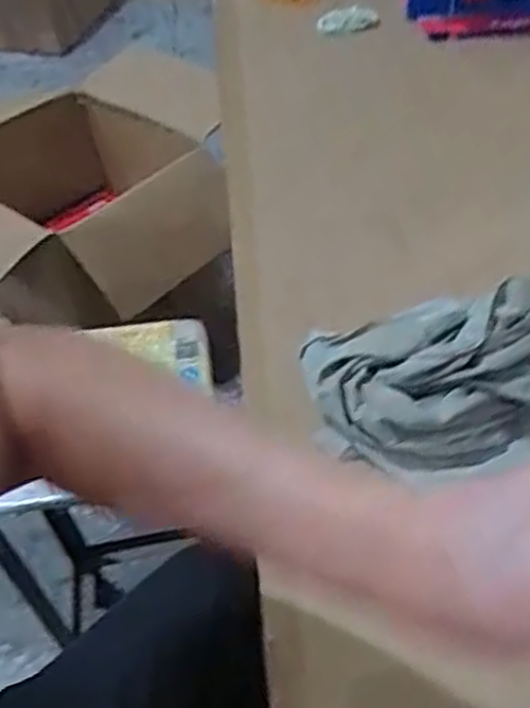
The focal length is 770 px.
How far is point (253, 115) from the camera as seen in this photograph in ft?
3.72

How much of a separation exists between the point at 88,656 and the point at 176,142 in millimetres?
1310

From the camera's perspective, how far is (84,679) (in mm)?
521

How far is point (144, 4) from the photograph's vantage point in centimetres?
271.9

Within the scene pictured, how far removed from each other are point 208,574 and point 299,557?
0.24 meters

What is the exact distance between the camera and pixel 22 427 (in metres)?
0.33

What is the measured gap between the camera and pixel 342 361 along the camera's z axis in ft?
1.90

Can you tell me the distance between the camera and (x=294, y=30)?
3.551 feet

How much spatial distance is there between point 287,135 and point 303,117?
0.04 meters

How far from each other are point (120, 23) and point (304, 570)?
272.6cm

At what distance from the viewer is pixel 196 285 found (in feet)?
4.92

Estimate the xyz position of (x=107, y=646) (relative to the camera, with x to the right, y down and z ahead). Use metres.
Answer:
(-0.109, 0.205, 0.533)

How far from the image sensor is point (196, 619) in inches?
20.74

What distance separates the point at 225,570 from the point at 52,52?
2.31 metres

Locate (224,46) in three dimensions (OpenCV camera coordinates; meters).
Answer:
(-0.049, -0.405, 1.099)

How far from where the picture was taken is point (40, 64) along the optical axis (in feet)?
8.17

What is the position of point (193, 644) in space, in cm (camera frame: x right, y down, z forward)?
(-5.0, 20.4, 52.8)
